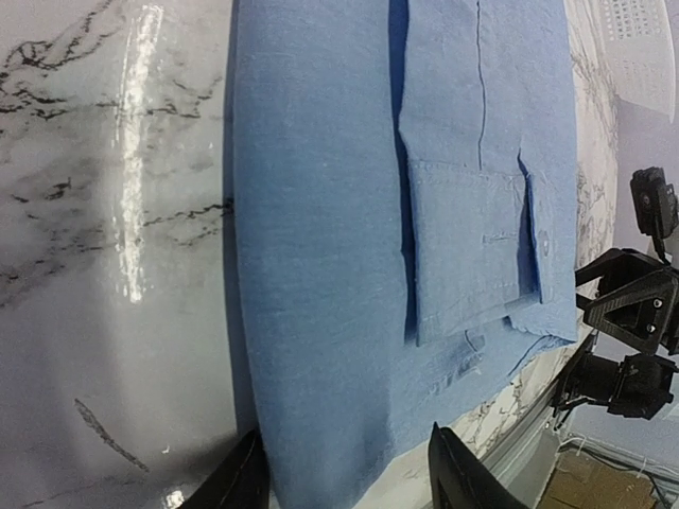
wrist image vertical delta from the tool axis to the cloth at (406, 262) ... up 42 mm
lateral correction for the cloth at (406, 262) ... right
the cloth at (406, 262) depth value ... 107 mm
